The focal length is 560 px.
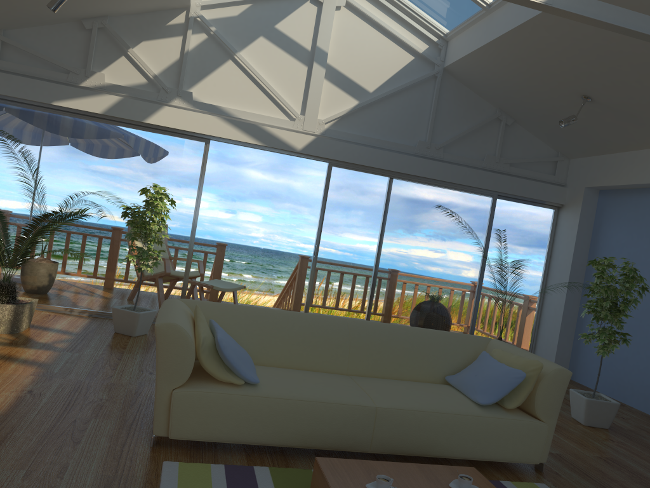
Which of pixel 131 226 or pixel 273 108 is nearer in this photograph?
pixel 131 226

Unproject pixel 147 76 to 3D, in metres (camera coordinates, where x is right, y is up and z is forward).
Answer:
(-1.79, 1.68, 5.67)

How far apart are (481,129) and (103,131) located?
414 cm

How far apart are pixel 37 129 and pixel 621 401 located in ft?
21.0

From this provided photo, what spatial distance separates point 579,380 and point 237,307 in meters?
4.49

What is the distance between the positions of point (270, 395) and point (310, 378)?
42 centimetres

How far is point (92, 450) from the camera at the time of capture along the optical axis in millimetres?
2711

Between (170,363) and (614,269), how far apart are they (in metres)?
3.44

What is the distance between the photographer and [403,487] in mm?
2376

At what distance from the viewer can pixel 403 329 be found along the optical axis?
154 inches

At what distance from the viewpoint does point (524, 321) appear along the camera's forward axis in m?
6.84

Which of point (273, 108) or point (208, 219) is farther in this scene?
point (208, 219)

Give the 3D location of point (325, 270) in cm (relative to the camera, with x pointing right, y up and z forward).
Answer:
(0, -29, 618)

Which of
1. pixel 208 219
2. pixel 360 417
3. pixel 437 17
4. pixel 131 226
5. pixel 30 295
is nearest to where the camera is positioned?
pixel 360 417

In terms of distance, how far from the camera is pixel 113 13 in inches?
215

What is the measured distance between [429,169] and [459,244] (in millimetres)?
953

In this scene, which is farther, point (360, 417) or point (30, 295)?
point (30, 295)

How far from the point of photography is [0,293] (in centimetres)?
454

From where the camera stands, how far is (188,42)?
18.6 feet

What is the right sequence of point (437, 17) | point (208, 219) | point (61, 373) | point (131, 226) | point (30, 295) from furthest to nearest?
point (208, 219), point (437, 17), point (30, 295), point (131, 226), point (61, 373)

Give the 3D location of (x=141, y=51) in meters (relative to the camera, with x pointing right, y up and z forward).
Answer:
(-1.84, 1.93, 5.65)

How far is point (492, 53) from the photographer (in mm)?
5518

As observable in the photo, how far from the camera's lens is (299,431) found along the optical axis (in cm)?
295
